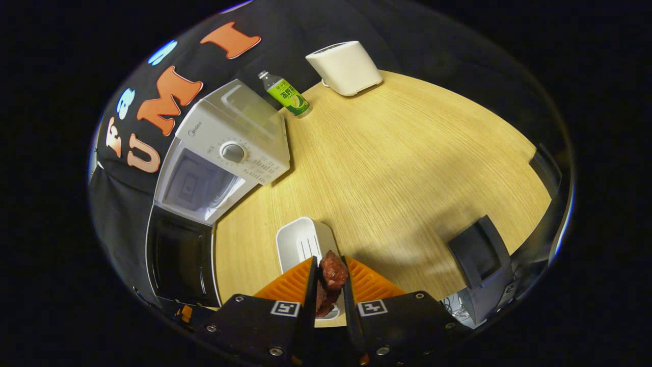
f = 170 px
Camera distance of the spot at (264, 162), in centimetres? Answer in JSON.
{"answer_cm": 28.5}

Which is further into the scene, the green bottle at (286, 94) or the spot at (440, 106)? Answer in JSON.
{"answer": "green bottle at (286, 94)"}

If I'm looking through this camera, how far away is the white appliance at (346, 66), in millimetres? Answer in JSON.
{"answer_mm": 254}

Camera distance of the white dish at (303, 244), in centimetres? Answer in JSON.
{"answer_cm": 22.2}

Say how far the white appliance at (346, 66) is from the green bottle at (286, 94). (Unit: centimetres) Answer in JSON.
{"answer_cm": 17.9}

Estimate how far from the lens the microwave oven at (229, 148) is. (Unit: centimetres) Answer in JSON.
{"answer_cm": 23.0}

